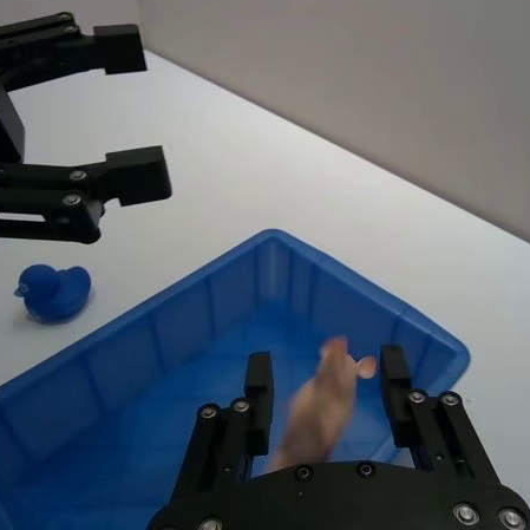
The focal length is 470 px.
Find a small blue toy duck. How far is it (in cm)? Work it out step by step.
Position in the image: (54, 292)
Edges: (52, 324), (54, 268)
Apparent span = sqrt((54 - 52)^2 + (324 - 268)^2) = 56 px
True span: about 4.6 cm
Depth = focal length * true span / apparent span = 470 * 4.6 / 56 = 38.6 cm
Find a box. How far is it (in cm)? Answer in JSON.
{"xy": [279, 243], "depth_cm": 35.6}
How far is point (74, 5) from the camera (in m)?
0.729
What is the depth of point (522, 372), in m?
0.362
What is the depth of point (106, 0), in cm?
75.4
